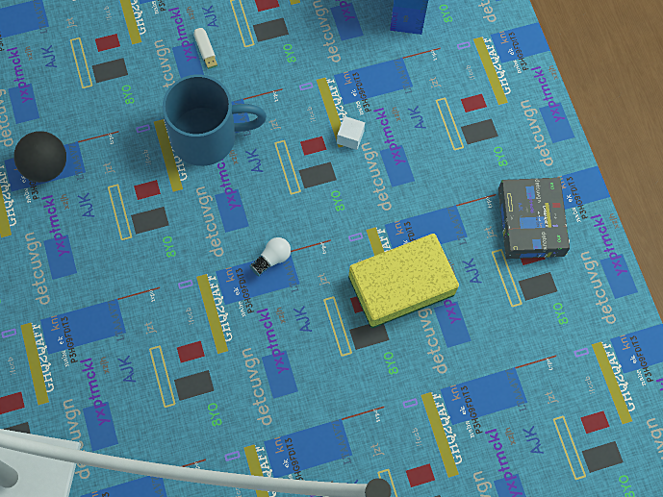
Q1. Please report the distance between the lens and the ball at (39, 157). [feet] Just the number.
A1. 4.1

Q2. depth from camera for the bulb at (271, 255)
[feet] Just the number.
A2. 4.1

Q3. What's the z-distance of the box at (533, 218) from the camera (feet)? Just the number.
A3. 4.2

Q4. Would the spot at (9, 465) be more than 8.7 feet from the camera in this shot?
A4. nope

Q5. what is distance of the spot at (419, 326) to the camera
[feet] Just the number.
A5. 4.1

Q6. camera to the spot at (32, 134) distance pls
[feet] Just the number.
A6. 4.2

